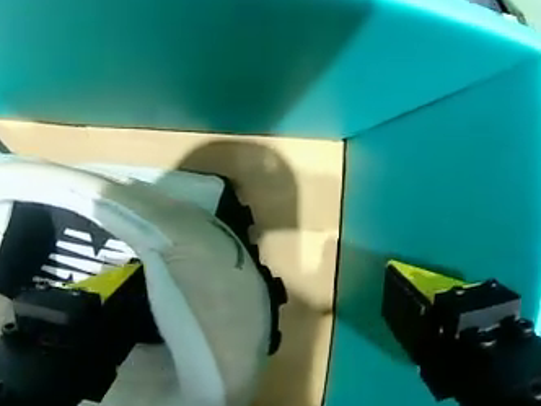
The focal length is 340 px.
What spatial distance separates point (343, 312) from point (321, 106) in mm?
117

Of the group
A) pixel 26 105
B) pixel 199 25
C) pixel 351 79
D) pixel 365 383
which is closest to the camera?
pixel 199 25

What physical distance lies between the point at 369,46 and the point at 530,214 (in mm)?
59

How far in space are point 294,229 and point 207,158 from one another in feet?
0.197

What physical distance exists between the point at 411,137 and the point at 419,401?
10.5cm

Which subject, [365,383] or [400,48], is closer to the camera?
[400,48]

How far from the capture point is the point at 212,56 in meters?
0.081

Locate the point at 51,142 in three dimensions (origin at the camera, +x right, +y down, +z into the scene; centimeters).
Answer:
(-12.0, -2.8, 16.0)

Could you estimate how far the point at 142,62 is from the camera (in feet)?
0.274

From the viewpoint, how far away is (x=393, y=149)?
0.459ft

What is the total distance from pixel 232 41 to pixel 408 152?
87mm

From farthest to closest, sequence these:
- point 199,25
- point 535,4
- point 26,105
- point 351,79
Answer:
point 535,4 → point 26,105 → point 351,79 → point 199,25

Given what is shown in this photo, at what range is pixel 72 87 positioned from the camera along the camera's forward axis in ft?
0.334

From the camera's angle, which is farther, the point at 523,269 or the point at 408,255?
the point at 408,255

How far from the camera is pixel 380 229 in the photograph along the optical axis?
151 millimetres

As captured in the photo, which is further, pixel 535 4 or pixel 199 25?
pixel 535 4

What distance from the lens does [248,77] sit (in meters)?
0.095

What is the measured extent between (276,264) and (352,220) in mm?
48

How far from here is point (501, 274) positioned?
0.260ft

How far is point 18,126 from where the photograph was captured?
15.5 cm

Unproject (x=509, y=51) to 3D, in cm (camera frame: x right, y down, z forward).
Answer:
(5.9, -3.4, 6.3)

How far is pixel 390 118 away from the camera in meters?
0.137

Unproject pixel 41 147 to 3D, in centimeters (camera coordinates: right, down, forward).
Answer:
(-12.6, -2.5, 15.9)
